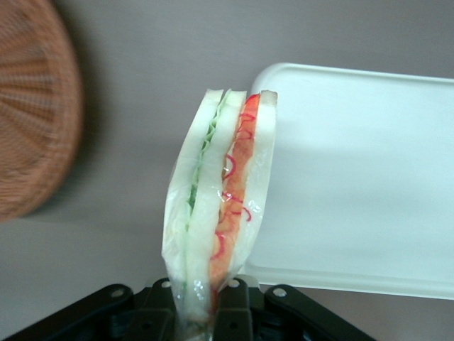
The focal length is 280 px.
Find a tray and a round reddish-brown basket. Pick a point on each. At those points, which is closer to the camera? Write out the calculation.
Tray: at (358, 219), depth ≈ 33.6 cm
Round reddish-brown basket: at (40, 79), depth ≈ 28.1 cm
Compare the depths: 28.1 < 33.6
Closer: round reddish-brown basket
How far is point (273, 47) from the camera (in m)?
0.284
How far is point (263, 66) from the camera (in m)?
0.289
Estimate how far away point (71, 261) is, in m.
0.361
